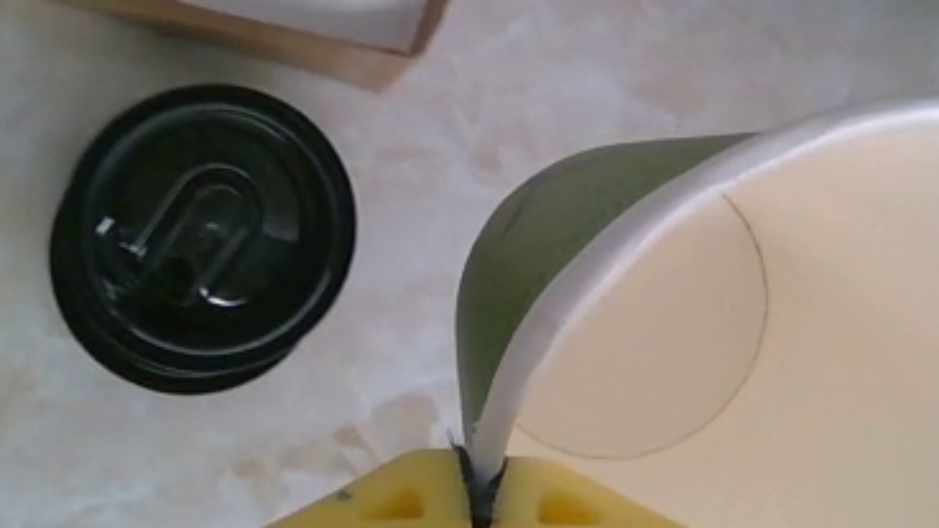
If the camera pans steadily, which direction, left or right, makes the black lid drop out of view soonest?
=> Right.
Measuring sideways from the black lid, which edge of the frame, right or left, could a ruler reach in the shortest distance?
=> Left.
